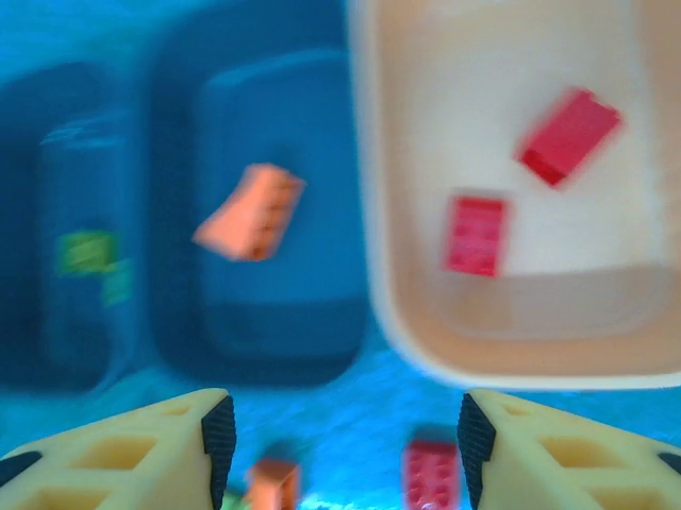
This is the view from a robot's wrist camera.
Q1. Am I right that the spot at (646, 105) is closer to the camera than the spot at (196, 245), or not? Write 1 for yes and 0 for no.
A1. 1

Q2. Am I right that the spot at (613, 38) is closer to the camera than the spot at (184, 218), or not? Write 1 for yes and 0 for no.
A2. 1

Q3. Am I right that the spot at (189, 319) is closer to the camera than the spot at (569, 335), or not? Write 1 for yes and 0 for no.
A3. 0

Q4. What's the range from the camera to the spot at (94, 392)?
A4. Approximately 268 millimeters.

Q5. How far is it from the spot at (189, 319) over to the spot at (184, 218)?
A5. Approximately 74 millimeters.

